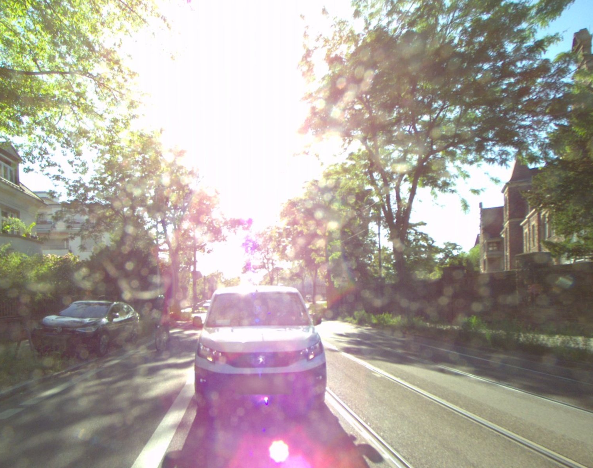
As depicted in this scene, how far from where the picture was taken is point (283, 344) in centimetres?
449

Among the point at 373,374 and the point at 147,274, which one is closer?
the point at 373,374

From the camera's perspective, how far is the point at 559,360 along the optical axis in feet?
27.5

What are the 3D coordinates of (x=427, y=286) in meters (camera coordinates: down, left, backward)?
(3.03, -7.09, -20.57)

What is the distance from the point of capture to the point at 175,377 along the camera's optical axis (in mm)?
7137

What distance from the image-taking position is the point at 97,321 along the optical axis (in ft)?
32.1

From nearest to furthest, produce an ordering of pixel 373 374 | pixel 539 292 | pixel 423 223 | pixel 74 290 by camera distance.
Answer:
1. pixel 373 374
2. pixel 539 292
3. pixel 74 290
4. pixel 423 223

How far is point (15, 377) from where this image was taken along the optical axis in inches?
249

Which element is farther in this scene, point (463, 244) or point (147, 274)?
point (463, 244)

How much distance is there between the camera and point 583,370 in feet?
24.7

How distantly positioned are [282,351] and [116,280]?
2534 centimetres

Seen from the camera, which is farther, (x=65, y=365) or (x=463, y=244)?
(x=463, y=244)

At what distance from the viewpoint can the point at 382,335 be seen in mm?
15456

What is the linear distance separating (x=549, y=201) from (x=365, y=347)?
37.4ft

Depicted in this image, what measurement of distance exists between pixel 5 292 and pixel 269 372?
45.6ft

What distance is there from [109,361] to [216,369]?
274 inches

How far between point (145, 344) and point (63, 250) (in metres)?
29.1

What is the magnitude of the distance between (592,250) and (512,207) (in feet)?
158

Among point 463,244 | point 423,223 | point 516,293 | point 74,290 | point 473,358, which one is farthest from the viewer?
point 463,244

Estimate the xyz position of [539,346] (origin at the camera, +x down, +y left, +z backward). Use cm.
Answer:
(268, -560, -872)

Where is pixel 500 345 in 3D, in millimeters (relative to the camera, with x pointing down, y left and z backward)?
(3020, -5354, -9781)

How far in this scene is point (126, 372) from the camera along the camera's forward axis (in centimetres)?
777

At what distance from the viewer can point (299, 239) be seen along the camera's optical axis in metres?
44.3
